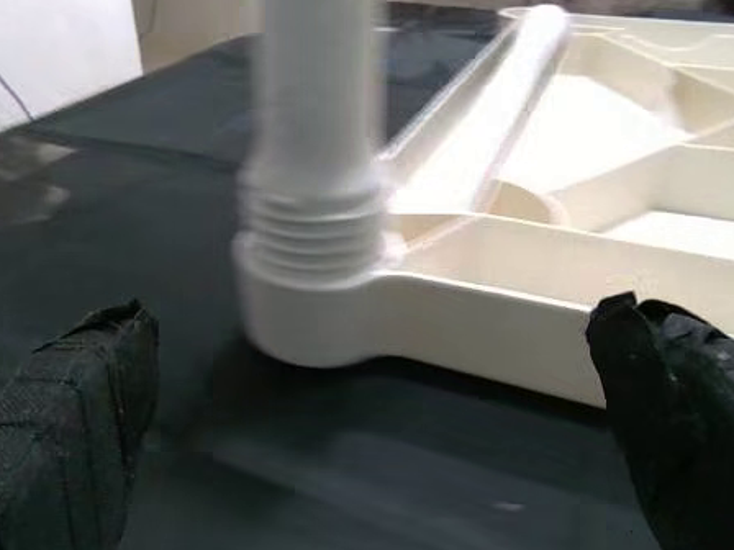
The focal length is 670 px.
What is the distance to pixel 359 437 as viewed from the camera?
211 millimetres

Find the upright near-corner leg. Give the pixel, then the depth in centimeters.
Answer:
(313, 72), 18.8 centimeters

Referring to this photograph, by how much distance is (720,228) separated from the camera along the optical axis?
316 millimetres

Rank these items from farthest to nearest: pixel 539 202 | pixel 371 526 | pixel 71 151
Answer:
pixel 71 151, pixel 539 202, pixel 371 526

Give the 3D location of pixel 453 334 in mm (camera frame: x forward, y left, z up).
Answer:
(219, -28, -19)

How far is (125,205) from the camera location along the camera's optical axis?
373 millimetres

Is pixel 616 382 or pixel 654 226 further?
pixel 654 226

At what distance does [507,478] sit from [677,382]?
0.12m

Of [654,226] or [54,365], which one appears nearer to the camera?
[54,365]

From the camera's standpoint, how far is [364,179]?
206mm

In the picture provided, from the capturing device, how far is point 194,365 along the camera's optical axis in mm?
242

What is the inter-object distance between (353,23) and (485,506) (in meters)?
0.14

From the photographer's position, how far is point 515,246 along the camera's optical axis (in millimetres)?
234

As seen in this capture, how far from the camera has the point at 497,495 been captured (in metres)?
0.19

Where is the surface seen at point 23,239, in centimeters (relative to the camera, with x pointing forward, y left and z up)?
(33.8, 18.3, 1.9)

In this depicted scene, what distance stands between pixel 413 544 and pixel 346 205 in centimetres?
9.8

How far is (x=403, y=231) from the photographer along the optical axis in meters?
0.25

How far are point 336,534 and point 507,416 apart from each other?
6.9 cm
